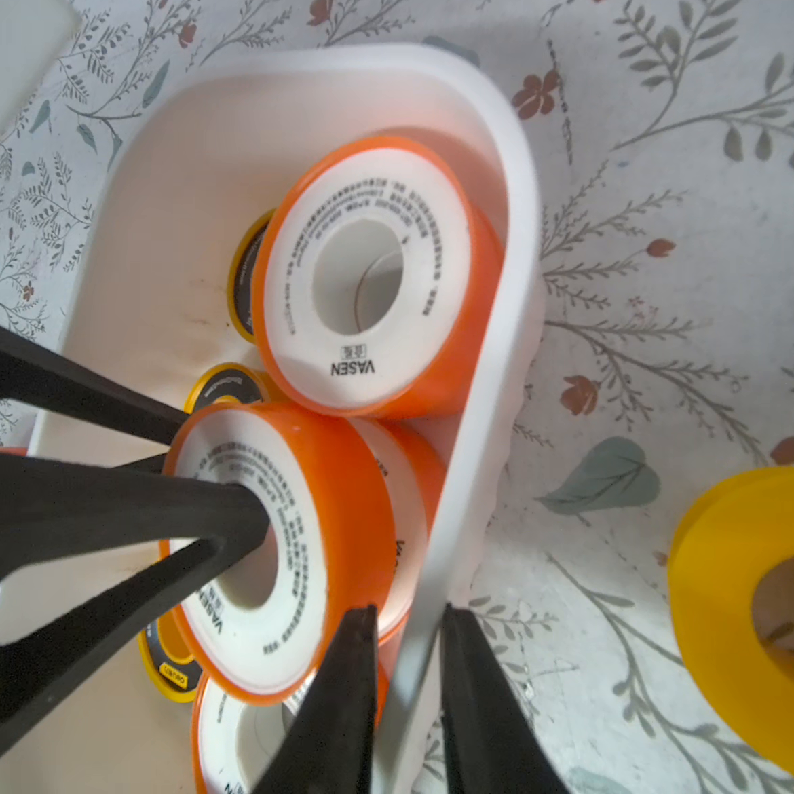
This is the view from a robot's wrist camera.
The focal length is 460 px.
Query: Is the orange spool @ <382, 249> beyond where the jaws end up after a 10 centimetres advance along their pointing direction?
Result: no
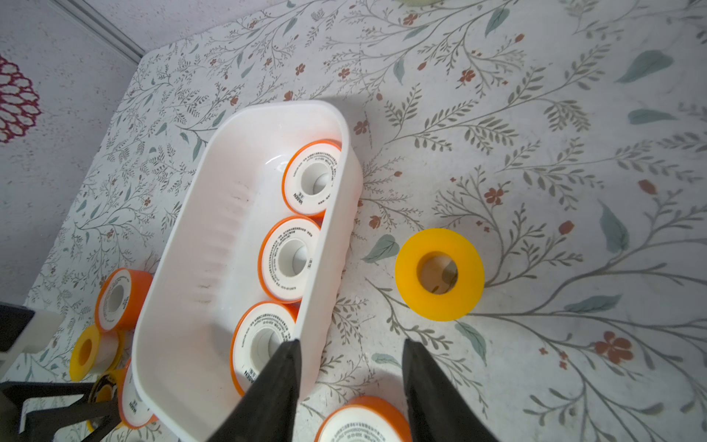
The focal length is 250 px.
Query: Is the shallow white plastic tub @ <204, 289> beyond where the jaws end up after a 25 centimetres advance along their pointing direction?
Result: no
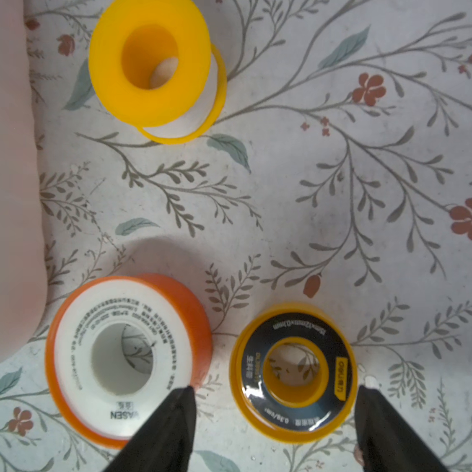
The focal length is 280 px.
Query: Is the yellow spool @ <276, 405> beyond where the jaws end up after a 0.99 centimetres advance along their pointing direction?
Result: yes
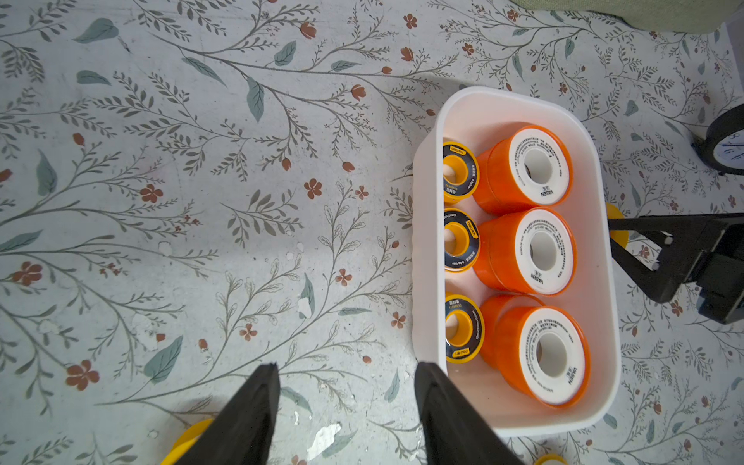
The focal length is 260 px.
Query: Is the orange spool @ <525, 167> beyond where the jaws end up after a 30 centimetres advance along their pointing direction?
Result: no
